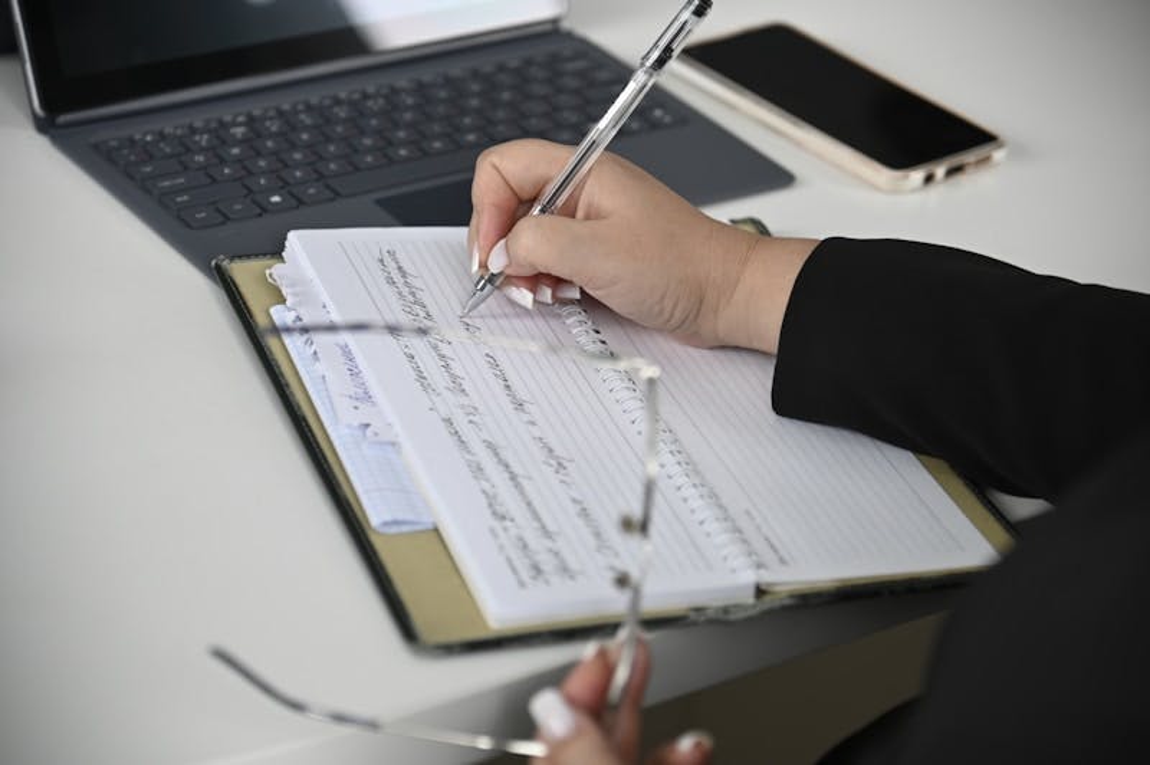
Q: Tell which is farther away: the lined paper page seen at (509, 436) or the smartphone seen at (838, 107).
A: the smartphone
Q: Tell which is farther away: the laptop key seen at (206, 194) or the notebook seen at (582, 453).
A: the laptop key
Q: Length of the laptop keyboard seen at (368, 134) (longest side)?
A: 237 mm
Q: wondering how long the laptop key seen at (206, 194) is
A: 35 mm
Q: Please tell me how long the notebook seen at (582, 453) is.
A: 267 mm
